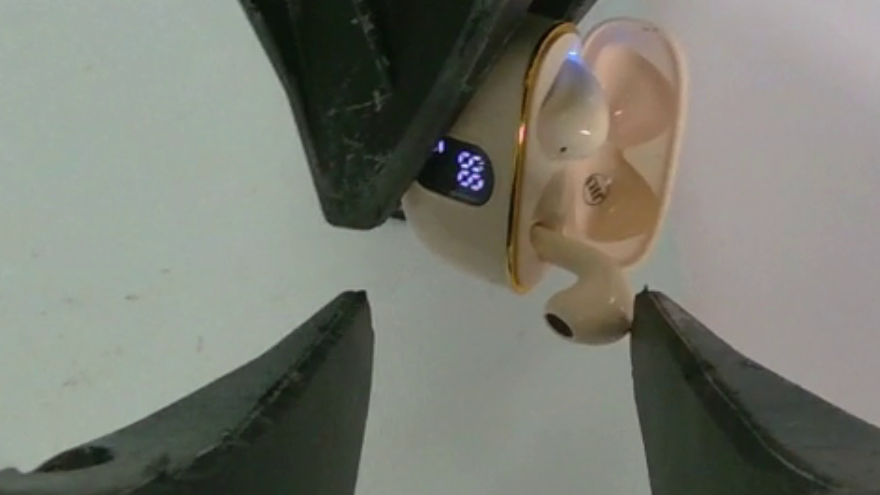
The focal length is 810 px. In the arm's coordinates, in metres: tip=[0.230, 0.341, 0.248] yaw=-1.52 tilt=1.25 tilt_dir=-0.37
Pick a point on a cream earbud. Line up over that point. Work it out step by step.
Cream earbud: pixel (593, 303)
Going straight down, the gripper lands at: (20, 322)
Gap right in the picture: about 0.008 m
Gap up in the picture: about 0.001 m
Picture right, in the arm's axes = (cos(yaw), sin(yaw)) = (cos(-1.52), sin(-1.52)) = (0.051, -0.999)
Picture up, in the arm's axes = (-sin(yaw), cos(yaw)) = (0.999, 0.051)
Move = gap right * picture right + gap up * picture up = 0.008 * (0.051, -0.999) + 0.001 * (0.999, 0.051) = (0.001, -0.008) m
Goal = tip + move = (0.230, 0.341) + (0.001, -0.008) = (0.231, 0.333) m
Distance to move = sqrt(0.001^2 + (-0.008)^2) = 0.008 m
Lined up before the move (within 0.02 m)? 0.008 < 0.02, so yes
